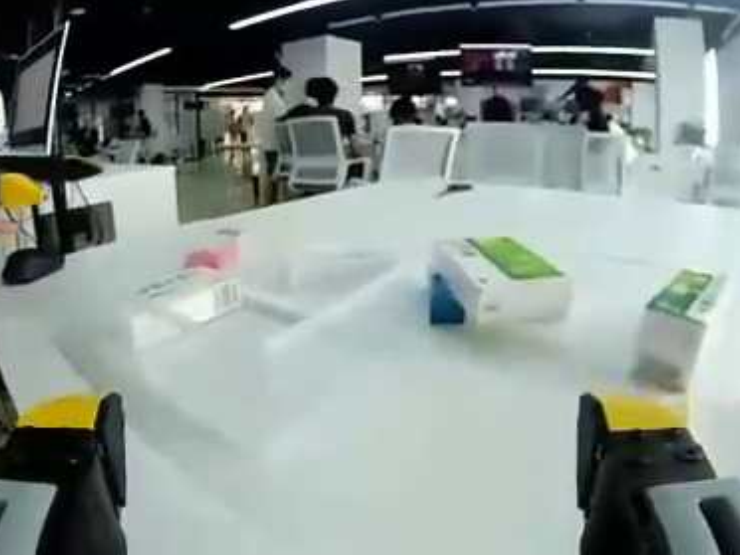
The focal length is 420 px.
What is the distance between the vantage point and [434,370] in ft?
0.968

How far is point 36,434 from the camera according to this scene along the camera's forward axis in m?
0.070

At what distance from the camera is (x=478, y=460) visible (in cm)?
20.8

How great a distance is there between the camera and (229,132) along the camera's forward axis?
15.054 feet

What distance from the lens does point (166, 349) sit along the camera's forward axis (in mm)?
309

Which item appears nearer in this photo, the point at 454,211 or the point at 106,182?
the point at 454,211

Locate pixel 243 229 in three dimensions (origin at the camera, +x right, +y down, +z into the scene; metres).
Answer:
(-0.213, -0.078, 0.688)

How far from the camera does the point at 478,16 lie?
4.452 meters

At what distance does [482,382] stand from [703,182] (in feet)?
11.493

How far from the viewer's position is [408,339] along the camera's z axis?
1.118ft

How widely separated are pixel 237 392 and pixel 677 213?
942mm

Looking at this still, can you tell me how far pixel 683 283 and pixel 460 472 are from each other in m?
0.231

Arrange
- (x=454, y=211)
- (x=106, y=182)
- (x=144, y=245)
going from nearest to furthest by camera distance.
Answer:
1. (x=144, y=245)
2. (x=454, y=211)
3. (x=106, y=182)

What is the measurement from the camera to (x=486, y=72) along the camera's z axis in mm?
3162

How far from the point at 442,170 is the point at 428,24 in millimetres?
3429

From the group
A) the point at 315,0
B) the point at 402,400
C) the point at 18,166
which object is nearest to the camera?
the point at 402,400

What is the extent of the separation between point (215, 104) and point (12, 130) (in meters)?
4.410

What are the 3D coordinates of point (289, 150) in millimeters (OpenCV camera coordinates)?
(-642, -1011, 3220)

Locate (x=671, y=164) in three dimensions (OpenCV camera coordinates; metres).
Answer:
(2.425, -0.790, 2.655)

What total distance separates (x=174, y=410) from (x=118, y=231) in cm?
195.9

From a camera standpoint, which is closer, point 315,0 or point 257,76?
point 315,0

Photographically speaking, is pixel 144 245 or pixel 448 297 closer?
pixel 448 297

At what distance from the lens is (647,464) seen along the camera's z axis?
0.072 m
